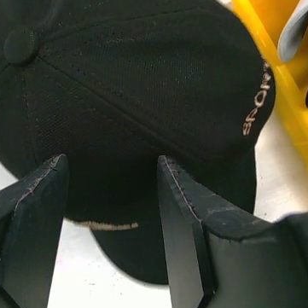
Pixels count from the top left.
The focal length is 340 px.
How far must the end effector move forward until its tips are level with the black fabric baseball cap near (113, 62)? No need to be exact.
Close to 0.04 meters.

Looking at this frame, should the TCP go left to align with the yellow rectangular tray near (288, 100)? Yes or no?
No

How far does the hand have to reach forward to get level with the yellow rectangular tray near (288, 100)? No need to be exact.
0.15 meters along the approach axis.

